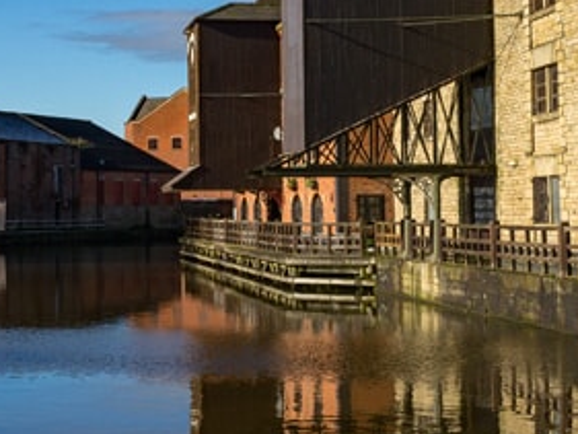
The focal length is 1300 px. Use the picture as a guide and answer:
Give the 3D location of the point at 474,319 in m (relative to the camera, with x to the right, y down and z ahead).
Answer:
(3.48, 1.93, 24.91)

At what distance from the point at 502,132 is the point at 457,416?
16.0 meters

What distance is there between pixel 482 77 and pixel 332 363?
14105mm

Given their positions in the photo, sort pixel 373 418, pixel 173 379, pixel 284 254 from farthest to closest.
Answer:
pixel 284 254, pixel 173 379, pixel 373 418

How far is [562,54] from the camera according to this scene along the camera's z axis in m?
26.7

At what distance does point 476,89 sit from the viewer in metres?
32.4

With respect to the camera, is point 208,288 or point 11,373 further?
point 208,288

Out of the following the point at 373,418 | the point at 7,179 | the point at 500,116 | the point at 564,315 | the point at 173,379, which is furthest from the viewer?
the point at 7,179

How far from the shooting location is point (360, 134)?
33869mm

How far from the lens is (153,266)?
4912 centimetres

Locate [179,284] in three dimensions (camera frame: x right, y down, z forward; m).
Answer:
(-3.25, 2.01, 38.92)

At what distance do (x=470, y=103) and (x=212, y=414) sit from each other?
61.3 feet

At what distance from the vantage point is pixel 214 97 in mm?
46476

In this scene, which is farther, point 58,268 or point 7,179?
point 7,179

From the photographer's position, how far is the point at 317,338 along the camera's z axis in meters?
23.3

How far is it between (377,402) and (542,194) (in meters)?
13.2

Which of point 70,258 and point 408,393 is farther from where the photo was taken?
point 70,258

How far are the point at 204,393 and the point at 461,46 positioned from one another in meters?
16.5

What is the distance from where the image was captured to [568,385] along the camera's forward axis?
16839 millimetres

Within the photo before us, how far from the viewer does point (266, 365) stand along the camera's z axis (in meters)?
19.7

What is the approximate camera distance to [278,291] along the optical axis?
3439 cm

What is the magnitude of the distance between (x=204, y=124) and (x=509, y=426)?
32667 mm

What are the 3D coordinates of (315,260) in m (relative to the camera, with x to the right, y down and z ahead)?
(0.66, 1.07, 32.74)
